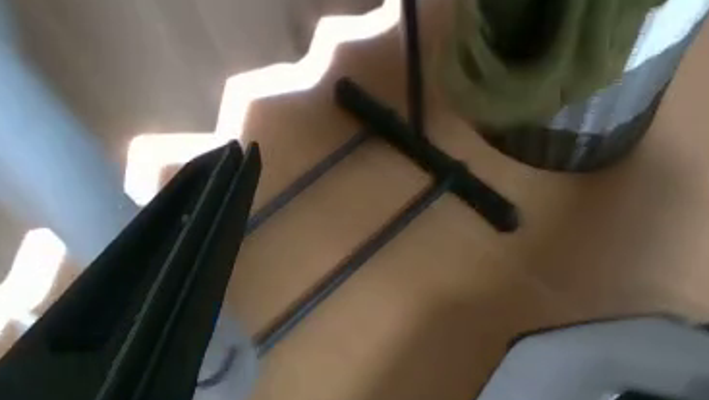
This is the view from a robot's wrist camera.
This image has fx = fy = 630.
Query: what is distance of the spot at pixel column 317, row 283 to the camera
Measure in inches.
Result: The distance between the camera and the spot at pixel column 317, row 283 comes out to 35.9 inches.
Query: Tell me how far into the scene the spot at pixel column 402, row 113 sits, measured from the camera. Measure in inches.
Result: The spot at pixel column 402, row 113 lies at roughly 40.9 inches from the camera.
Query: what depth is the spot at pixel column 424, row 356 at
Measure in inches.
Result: Seen from the camera, the spot at pixel column 424, row 356 lies at a depth of 33.4 inches.
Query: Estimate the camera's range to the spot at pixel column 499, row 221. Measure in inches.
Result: Seen from the camera, the spot at pixel column 499, row 221 lies at a depth of 36.4 inches.
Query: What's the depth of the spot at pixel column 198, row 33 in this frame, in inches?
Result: The depth of the spot at pixel column 198, row 33 is 33.7 inches.
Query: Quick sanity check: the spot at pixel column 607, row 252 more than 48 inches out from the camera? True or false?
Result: false
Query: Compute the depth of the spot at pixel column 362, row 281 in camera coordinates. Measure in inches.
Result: From where the picture was taken, the spot at pixel column 362, row 281 is about 35.9 inches away.
